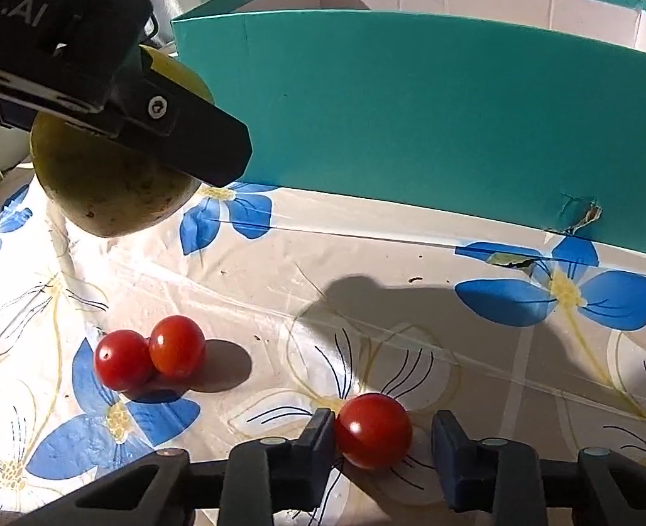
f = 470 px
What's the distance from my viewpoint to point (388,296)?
0.211 m
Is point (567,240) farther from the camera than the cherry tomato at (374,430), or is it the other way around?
Point (567,240)
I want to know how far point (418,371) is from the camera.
0.180 m
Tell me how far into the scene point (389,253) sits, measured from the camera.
0.232 m
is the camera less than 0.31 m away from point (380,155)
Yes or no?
Yes
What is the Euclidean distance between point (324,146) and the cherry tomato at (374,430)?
0.167 m
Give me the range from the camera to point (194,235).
0.261 m
